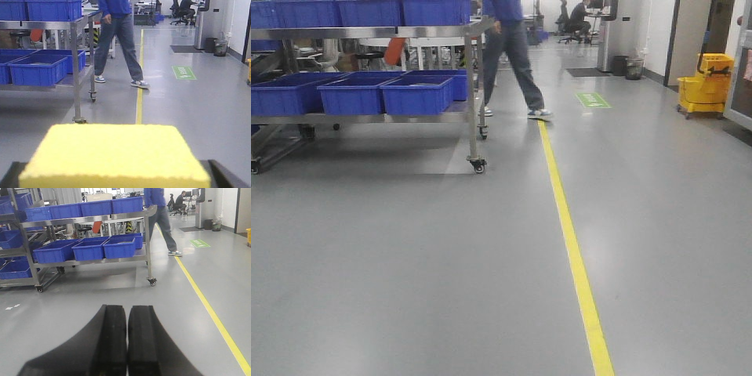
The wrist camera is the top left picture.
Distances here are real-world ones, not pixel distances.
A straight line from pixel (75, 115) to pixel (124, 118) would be 0.47 m long.
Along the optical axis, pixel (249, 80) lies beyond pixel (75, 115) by 1.15 m.
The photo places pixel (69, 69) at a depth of 2.52 m.
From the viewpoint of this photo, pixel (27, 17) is 2.15 m away.
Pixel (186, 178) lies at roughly 0.07 m from the camera.
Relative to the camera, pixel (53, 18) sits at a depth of 2.13 m.
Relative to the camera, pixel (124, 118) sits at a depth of 2.58 m.
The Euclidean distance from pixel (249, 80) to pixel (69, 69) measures 2.14 m.
